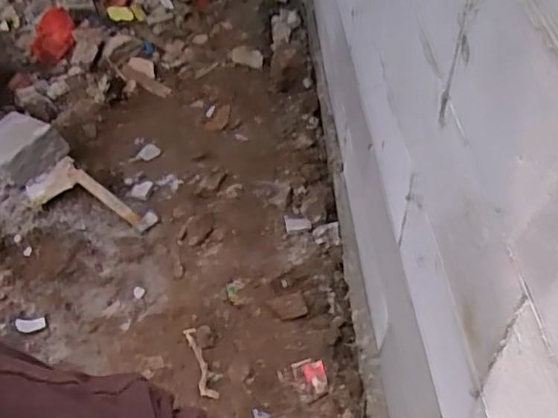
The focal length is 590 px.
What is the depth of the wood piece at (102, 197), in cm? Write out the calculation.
Edges: (72, 170), (140, 224)
Physical size ≈ 27.3 cm
Apparent size = √((140 − 72)² + (224 − 170)²) = 87 px
Distance = focal length × physical size / apparent size = 590 × 27.3 / 87 = 185.1 cm
